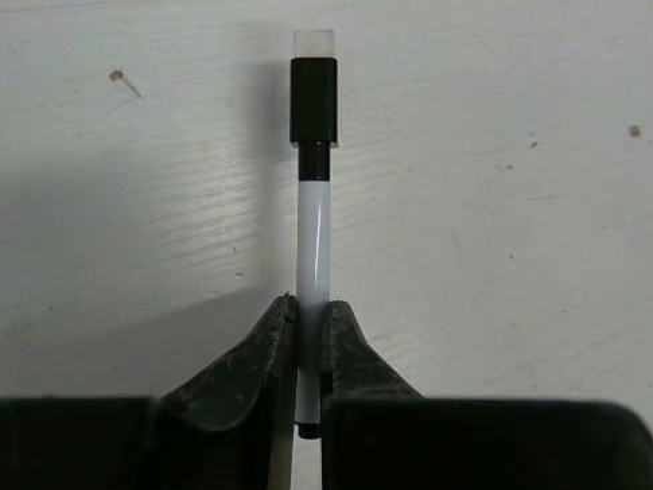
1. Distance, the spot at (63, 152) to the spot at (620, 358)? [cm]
about 22.8 centimetres
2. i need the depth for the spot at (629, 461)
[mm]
about 31 millimetres
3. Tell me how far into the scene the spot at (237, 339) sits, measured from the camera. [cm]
about 16.7 centimetres
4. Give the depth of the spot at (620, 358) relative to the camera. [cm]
about 22.6 centimetres
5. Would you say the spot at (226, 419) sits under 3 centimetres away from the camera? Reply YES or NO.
NO
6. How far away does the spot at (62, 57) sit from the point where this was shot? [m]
about 0.147 metres
